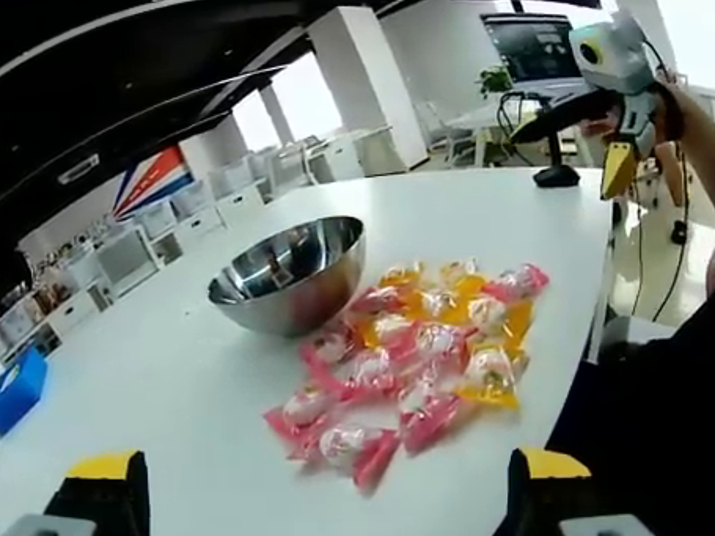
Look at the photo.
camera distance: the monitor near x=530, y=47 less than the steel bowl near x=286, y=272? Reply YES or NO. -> NO
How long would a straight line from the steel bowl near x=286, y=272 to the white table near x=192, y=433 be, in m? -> 0.232 m
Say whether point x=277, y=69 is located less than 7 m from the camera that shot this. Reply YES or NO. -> YES
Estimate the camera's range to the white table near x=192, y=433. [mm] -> 280 mm
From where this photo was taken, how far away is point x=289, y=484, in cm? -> 20.4 cm
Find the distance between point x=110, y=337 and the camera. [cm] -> 62.6 cm
